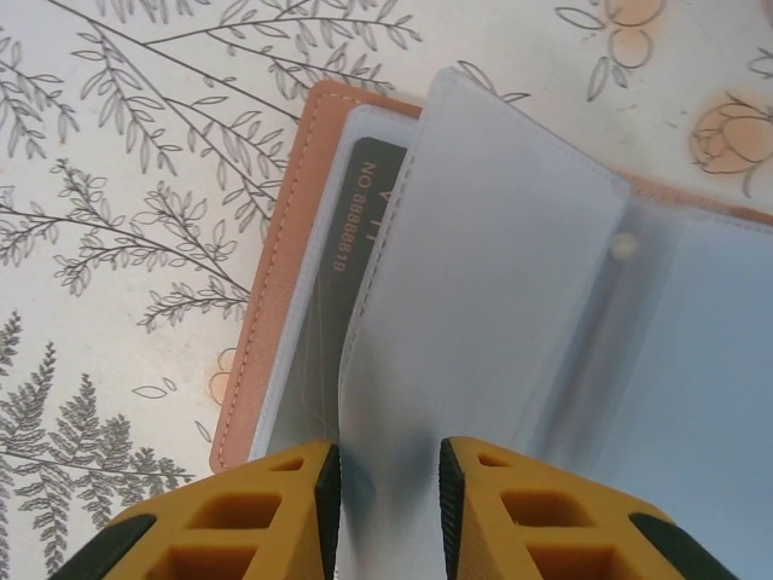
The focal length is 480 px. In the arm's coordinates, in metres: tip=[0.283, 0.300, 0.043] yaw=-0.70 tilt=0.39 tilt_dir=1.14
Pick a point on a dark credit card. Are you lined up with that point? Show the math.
Dark credit card: at (362, 230)
Going straight down, the gripper lands at: (393, 451)
Error right in the picture ~ -0.007 m
Error up in the picture ~ 0.046 m
Picture right, in the arm's axes = (cos(yaw), sin(yaw)) = (cos(-0.70), sin(-0.70)) = (0.765, -0.644)
Picture up, in the arm's axes = (-sin(yaw), cos(yaw)) = (0.644, 0.765)
Move = error right * picture right + error up * picture up = -0.007 * (0.765, -0.644) + 0.046 * (0.644, 0.765) = (0.024, 0.040) m
Target = tip + move = (0.283, 0.300) + (0.024, 0.040) = (0.307, 0.340) m
Length of the move = sqrt(0.024**2 + 0.040**2) = 0.047 m
Lined up (within 0.02 m)? 0.047 >= 0.02, so no
